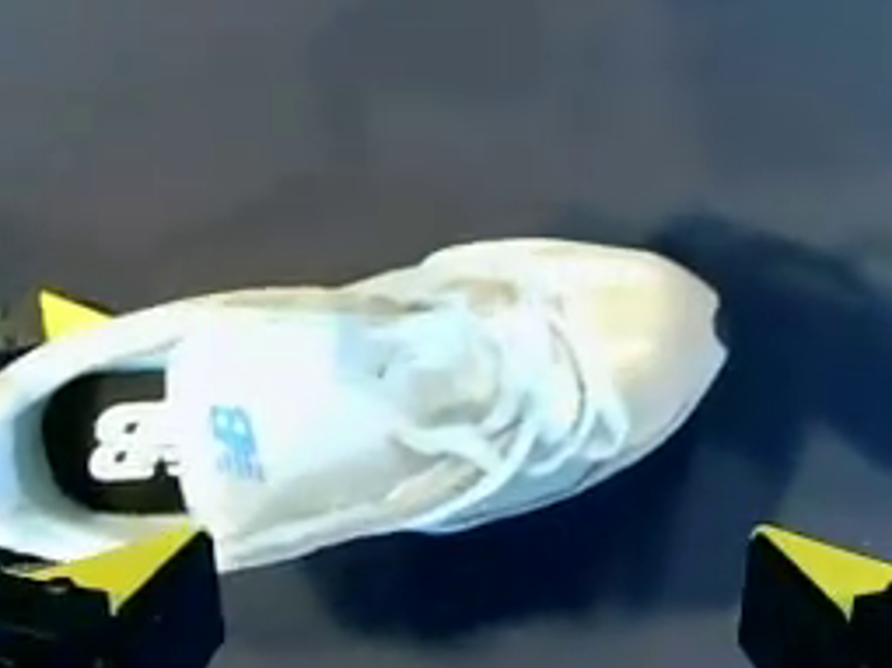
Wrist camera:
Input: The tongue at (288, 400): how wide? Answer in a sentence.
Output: The tongue at (288, 400) is roughly 9 cm across.
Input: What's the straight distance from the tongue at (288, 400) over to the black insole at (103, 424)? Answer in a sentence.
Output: The 3D distance between the tongue at (288, 400) and the black insole at (103, 424) comes to 10 cm.
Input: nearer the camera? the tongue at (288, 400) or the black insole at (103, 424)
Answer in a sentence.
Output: In this photo, of the tongue at (288, 400) and the black insole at (103, 424), the one closer to the camera is the tongue.
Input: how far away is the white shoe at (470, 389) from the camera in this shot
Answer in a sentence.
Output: The photo places the white shoe at (470, 389) at a depth of 22 cm.
